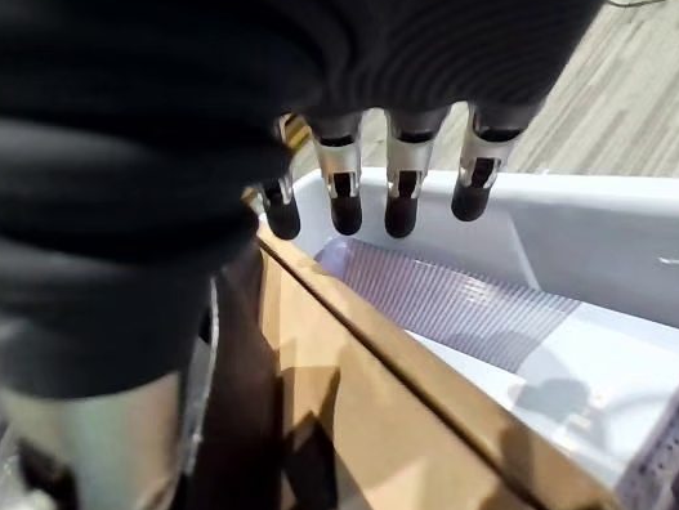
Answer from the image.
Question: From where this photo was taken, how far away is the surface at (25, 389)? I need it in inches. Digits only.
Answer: 2.5

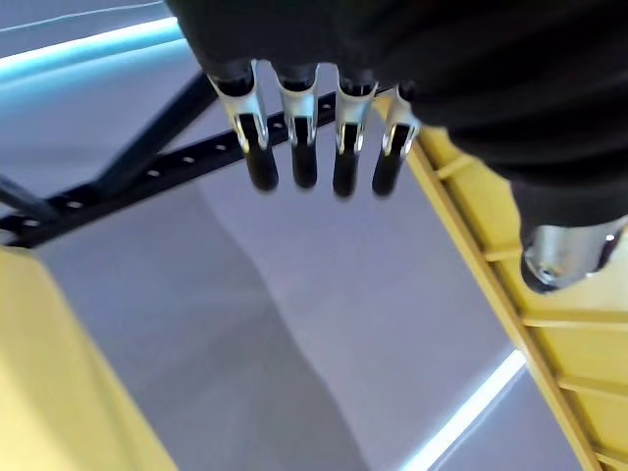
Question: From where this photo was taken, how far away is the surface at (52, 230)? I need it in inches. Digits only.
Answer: 15.7

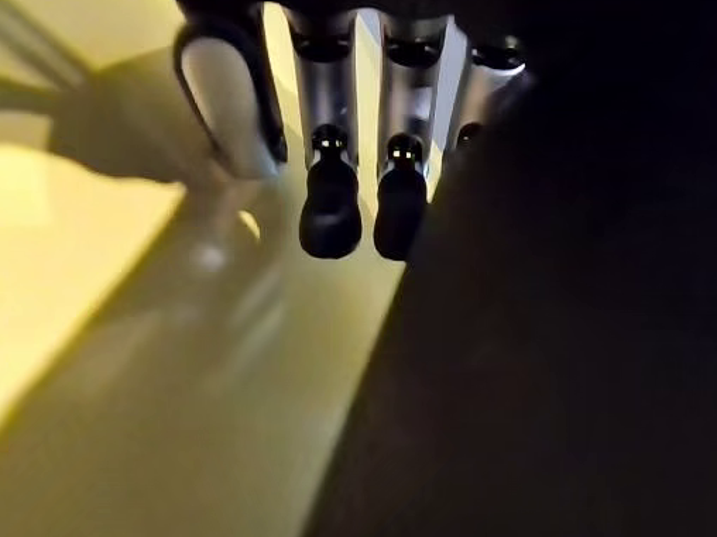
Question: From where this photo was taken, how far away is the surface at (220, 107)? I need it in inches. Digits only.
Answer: 4.0

